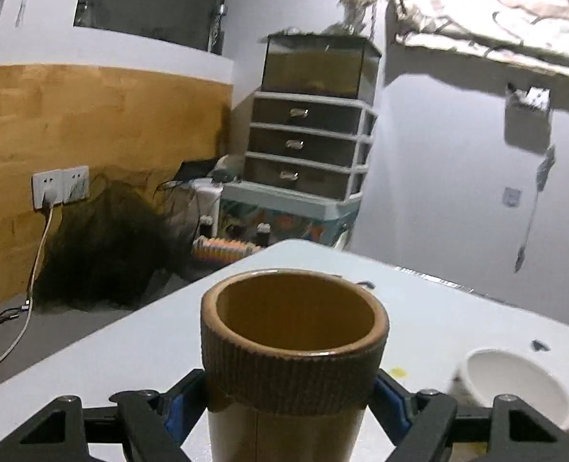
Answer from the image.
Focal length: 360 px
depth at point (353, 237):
1220 mm
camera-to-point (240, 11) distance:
1242 mm
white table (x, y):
(134, 364)
